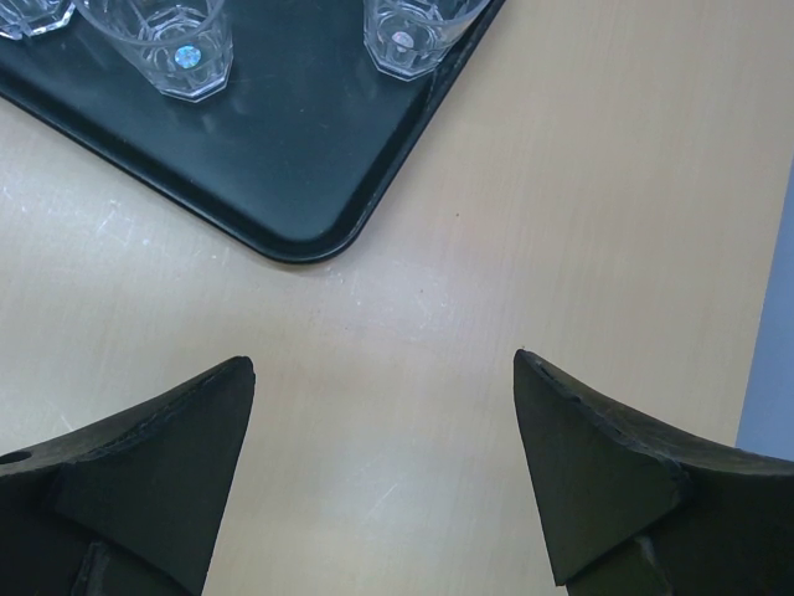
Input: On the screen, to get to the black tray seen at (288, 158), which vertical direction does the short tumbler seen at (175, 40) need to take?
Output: Down
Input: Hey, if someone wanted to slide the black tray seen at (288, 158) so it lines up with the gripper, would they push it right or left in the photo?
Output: Right
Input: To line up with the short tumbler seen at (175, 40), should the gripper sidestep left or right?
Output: Left
